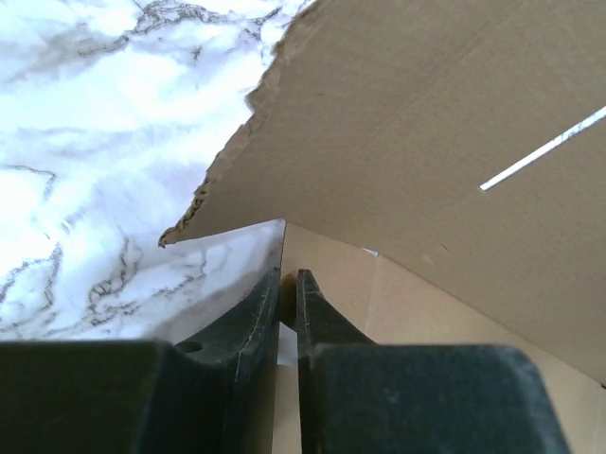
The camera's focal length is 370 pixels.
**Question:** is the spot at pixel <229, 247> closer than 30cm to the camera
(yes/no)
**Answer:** Yes

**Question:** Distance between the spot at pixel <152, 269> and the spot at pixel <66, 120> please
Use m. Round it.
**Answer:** 0.07m

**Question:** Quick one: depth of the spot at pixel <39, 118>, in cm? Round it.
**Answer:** 14cm

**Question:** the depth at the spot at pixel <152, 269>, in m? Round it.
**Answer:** 0.15m

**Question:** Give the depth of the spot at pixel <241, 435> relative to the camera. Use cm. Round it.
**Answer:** 7cm

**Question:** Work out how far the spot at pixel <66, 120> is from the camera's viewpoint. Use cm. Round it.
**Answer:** 14cm

